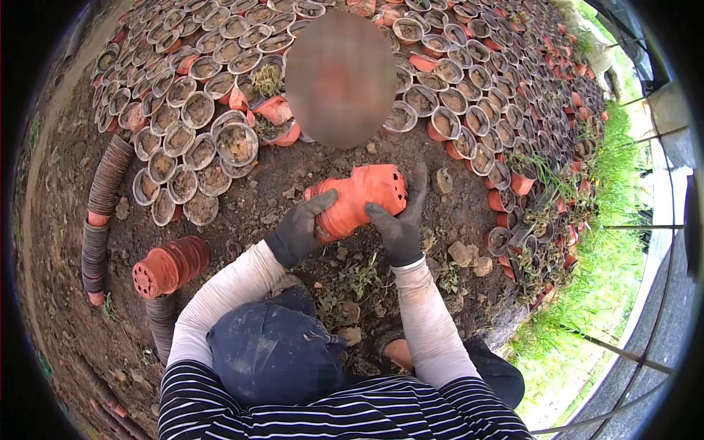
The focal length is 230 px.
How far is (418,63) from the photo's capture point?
20.40 inches

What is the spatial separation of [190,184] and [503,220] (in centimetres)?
95.9

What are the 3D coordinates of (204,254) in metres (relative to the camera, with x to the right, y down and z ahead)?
(-0.400, 0.075, 0.495)

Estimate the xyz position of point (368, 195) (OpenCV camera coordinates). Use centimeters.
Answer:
(1.8, -4.3, 32.0)

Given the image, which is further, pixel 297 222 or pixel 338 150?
pixel 338 150

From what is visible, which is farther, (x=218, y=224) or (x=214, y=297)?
(x=218, y=224)

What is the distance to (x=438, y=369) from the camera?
0.278 metres

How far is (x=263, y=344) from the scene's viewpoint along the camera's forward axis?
17.4 centimetres

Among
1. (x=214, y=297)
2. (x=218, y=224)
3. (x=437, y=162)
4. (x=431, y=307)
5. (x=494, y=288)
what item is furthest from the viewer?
(x=494, y=288)

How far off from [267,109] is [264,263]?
33.6 cm

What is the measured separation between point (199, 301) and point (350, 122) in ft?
1.626

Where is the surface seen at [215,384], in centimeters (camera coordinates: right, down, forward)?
(-14.5, 16.4, 15.6)

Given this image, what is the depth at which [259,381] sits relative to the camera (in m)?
0.154

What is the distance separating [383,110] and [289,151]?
0.855 ft

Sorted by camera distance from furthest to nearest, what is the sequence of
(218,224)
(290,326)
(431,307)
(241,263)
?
(218,224)
(431,307)
(241,263)
(290,326)

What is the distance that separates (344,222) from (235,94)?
1.391 ft

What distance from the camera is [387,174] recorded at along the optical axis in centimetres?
31.4

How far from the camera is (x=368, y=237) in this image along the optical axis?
20.87 inches

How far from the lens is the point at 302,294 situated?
1.118 ft

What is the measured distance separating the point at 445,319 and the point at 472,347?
200 millimetres

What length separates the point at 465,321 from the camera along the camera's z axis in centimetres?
62.9

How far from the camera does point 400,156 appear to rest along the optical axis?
0.593m

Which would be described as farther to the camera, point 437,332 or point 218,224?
point 218,224
